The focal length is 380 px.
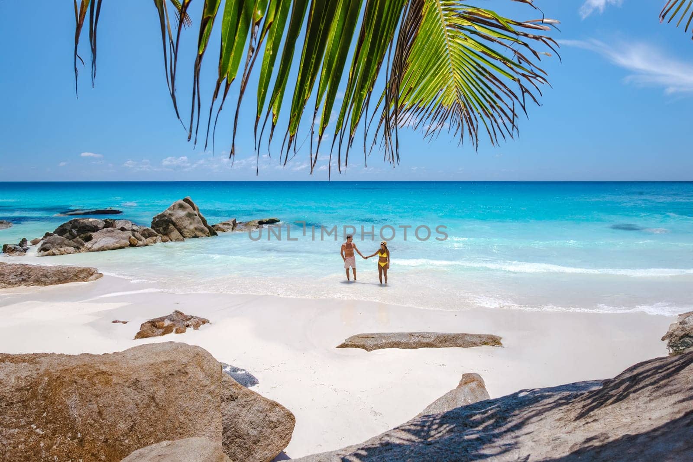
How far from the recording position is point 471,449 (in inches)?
59.8

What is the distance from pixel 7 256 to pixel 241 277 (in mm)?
10886

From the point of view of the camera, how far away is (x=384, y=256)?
1080 cm

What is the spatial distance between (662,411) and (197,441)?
7.89 feet

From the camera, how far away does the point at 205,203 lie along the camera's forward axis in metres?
57.1

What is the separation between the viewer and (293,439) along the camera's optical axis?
3.93 metres

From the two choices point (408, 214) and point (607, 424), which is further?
point (408, 214)

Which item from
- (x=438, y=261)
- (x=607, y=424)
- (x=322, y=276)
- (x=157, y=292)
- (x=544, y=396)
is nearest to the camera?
(x=607, y=424)

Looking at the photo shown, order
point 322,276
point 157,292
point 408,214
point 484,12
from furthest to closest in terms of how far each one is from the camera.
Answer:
point 408,214
point 322,276
point 157,292
point 484,12

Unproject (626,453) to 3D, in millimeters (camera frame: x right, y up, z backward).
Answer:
(769, -610, -1048)

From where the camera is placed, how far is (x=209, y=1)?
2.29 feet

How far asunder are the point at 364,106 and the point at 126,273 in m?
13.3

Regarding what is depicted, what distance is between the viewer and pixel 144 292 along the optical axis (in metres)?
9.87

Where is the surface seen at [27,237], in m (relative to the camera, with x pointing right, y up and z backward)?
(-17.11, -0.35, -20.53)

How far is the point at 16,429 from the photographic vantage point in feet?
7.58

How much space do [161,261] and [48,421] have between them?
12.8m

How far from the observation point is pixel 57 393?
2.50 metres

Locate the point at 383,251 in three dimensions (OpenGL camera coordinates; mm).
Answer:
(1068, -580, -10898)

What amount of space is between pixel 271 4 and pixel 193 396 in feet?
9.64

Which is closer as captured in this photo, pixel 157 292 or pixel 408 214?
pixel 157 292

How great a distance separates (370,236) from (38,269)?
659 inches

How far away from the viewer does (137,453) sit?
2381 mm

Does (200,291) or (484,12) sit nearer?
(484,12)
